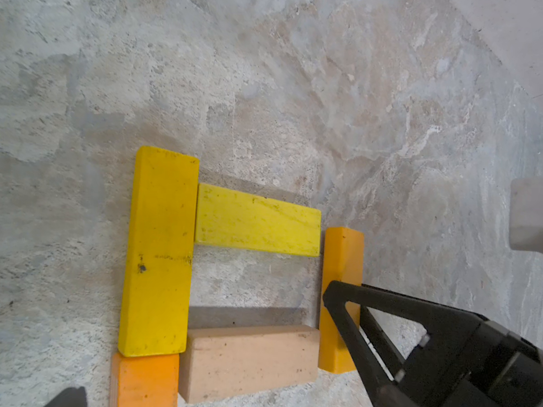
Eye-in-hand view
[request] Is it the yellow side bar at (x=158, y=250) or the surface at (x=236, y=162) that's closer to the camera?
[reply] The yellow side bar at (x=158, y=250).
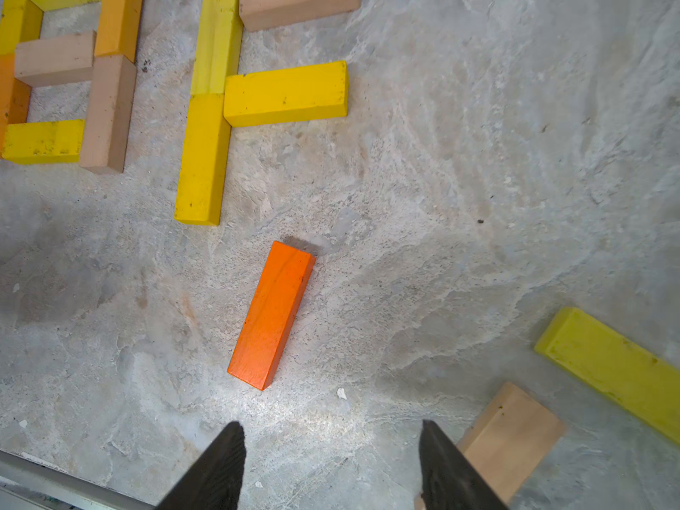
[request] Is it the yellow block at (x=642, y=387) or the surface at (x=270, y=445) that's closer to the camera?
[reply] The yellow block at (x=642, y=387).
